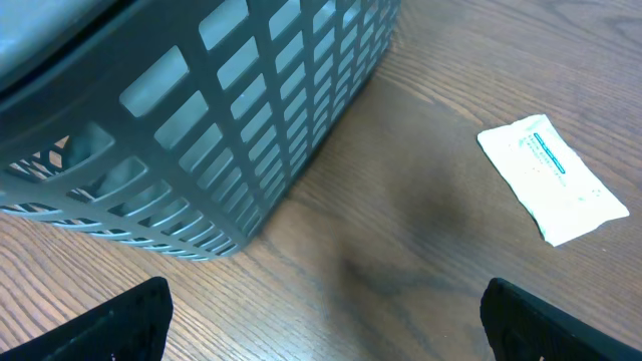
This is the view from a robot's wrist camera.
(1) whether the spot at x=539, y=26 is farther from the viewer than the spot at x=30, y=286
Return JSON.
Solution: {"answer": true}
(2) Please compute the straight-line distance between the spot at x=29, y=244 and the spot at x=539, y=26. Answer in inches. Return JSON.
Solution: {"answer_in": 26.2}
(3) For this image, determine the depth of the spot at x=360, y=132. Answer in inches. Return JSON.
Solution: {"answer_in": 14.7}
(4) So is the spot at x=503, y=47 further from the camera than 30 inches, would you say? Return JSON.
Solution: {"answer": false}
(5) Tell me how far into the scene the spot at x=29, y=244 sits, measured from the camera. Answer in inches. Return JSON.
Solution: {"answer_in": 13.1}
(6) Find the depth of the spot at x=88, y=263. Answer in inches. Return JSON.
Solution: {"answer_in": 12.7}
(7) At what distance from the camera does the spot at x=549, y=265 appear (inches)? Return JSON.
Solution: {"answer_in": 11.8}
